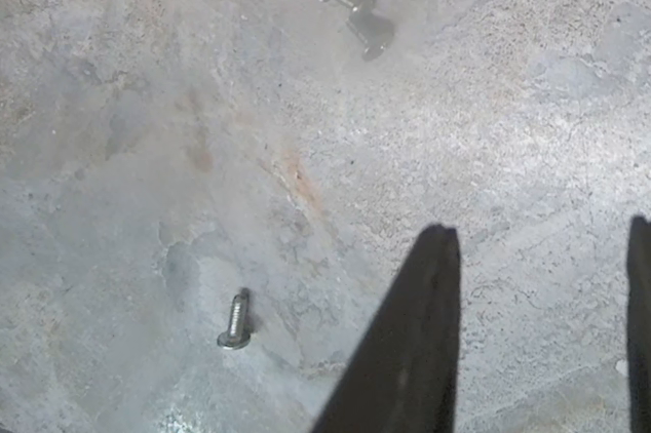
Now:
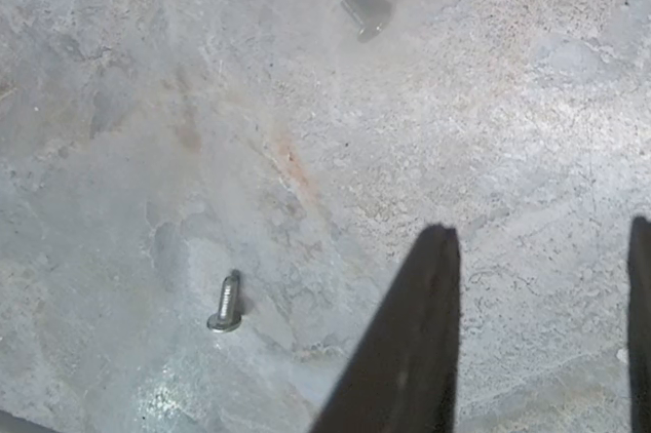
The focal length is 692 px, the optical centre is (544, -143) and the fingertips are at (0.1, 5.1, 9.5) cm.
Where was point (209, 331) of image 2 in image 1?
[219, 349]
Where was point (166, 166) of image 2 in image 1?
[179, 186]
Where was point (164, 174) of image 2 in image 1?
[176, 194]
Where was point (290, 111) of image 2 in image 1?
[298, 130]
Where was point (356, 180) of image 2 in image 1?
[362, 196]
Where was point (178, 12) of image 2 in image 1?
[191, 36]
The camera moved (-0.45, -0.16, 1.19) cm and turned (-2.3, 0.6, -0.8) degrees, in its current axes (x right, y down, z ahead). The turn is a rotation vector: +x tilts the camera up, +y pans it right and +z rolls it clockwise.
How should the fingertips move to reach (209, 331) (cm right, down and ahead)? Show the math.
Match in image 1: (219, 349)
Lens distortion: small
Corrected for the turn = (219, 349) rotated by (2.3, -0.6, 0.8) degrees = (213, 306)
Parallax in y = 306 - 331 = -25 px
Pixels from centre = 306 - (-143) = 449 px
Depth = (focal length * move down - pixels from centre * move ahead) / parallax = (692 * (-0.16) - 449 * 1.19) / (-25) = (-110.72 - 534.31) / (-25) = -645.03 / (-25) = 25.8 cm
Right of the camera ~ -12.5 cm
Down from the camera ~ 16.5 cm
Offset = (right, down, depth) - fingertips = (-12.5, 16.5, 25.8) - (0.1, 5.1, 9.5) = (-12.6, 11.4, 16.3) cm
Between the fingers? no
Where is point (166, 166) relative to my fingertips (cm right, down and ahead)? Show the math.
Match in image 1: (179, 186)
Lens distortion: small
Corrected for the turn = (179, 186) rotated by (2.3, -0.6, 0.8) degrees = (172, 149)
Parallax in y = 149 - 166 = -17 px
Pixels from centre = 149 - (-143) = 292 px
Depth = (focal length * move down - pixels from centre * move ahead) / parallax = (692 * (-0.16) - 292 * 1.19) / (-17) = (-110.72 - 347.48) / (-17) = -458.2 / (-17) = 27.0 cm
Right of the camera ~ -14.8 cm
Down from the camera ~ 11.2 cm
Offset = (right, down, depth) - fingertips = (-14.8, 11.2, 27.0) - (0.1, 5.1, 9.5) = (-14.9, 6.1, 17.5) cm
Between the fingers? no
